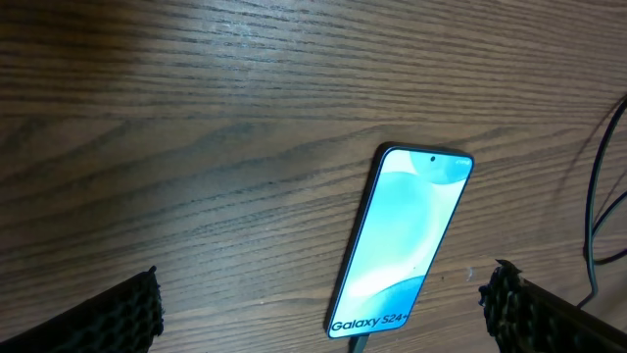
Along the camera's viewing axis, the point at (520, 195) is 0.265 m out.
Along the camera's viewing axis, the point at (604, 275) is 0.398 m out.
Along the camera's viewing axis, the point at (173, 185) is 0.158 m out.
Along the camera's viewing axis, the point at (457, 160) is 0.209 m out.
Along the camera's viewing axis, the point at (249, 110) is 0.156 m out.
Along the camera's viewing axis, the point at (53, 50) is 0.120 m out.
